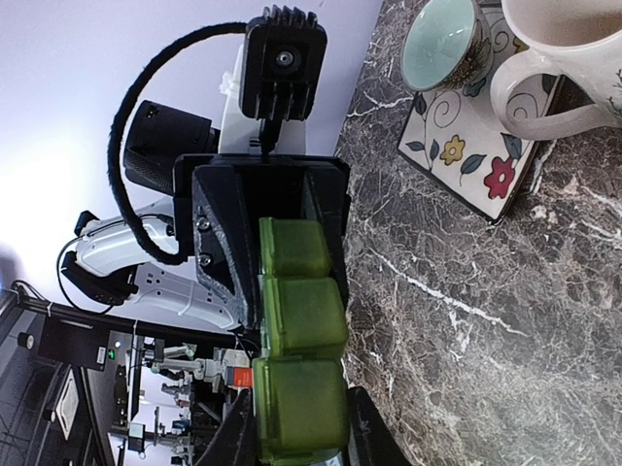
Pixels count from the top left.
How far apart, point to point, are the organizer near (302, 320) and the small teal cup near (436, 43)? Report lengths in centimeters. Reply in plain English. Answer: The small teal cup near (436, 43) lies at a distance from the organizer near (302, 320) of about 34.9 centimeters.
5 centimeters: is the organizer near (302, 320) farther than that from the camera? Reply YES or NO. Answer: YES
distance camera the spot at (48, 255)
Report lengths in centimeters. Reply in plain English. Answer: In camera coordinates, the spot at (48, 255) has a depth of 67.0 centimeters.
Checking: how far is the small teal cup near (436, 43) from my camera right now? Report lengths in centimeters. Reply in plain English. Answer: The photo places the small teal cup near (436, 43) at a depth of 30.4 centimeters.
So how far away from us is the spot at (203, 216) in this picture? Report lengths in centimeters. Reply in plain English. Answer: The camera's distance to the spot at (203, 216) comes out to 15.8 centimeters.
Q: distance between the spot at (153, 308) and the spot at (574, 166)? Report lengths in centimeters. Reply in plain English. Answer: Taking depth into account, the spot at (153, 308) and the spot at (574, 166) are 88.4 centimeters apart.
